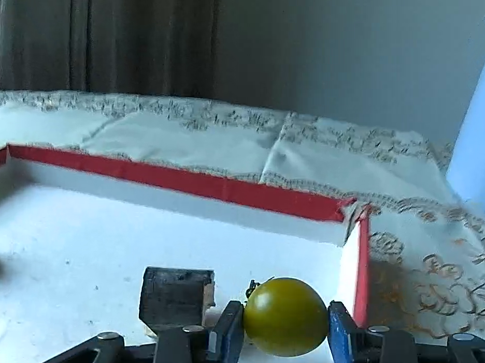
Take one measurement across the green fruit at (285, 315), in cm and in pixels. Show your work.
Real size ≈ 2.8 cm
Edges: (285, 277), (285, 356)
Size in the image = 356 − 277 = 79 px
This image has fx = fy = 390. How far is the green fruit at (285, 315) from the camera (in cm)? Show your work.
Depth = focal length × real size ÷ size in the image = 390 × 2.8 ÷ 79 = 13.8 cm
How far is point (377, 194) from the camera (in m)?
0.37
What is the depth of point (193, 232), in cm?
26.8
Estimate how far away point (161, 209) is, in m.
0.28
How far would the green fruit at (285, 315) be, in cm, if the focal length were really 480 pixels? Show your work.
Depth = focal length × real size ÷ size in the image = 480 × 2.8 ÷ 79 = 17.0 cm
